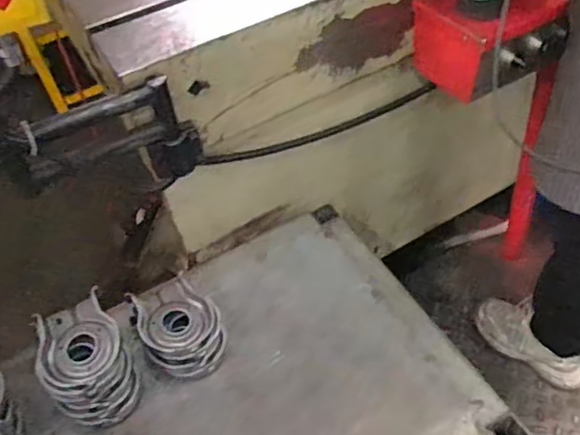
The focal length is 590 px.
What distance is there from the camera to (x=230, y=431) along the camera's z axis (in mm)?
797

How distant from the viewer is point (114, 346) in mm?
788

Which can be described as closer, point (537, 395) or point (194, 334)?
point (194, 334)

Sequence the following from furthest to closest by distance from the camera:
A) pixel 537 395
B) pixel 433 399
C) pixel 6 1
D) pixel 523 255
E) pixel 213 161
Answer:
pixel 523 255 > pixel 537 395 > pixel 213 161 > pixel 433 399 > pixel 6 1

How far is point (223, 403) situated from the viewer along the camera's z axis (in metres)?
0.83

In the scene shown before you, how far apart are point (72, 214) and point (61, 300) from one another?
7.68 inches

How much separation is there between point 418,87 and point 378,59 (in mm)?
134

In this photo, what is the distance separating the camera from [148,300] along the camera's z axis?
33.85 inches

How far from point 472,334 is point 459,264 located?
0.564 feet

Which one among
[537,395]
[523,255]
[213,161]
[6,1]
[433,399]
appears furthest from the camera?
[523,255]

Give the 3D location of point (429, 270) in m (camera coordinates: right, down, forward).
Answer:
(0.347, 0.132, 1.438)

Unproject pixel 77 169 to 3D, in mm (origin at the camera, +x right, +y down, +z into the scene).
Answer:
(-268, -60, 755)

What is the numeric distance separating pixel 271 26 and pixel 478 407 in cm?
58.4

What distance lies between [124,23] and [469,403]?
2.270 feet

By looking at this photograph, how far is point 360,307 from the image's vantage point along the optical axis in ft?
2.89

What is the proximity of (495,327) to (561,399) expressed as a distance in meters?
0.19

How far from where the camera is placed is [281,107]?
35.89 inches

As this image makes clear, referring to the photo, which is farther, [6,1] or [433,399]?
[433,399]

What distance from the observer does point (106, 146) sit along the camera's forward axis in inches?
29.73

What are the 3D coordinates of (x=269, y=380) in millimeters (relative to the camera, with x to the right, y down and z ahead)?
(-29, 232, 835)

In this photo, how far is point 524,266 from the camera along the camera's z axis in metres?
1.37

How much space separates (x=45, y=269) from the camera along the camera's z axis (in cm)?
86.9

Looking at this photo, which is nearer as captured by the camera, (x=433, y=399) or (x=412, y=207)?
(x=433, y=399)
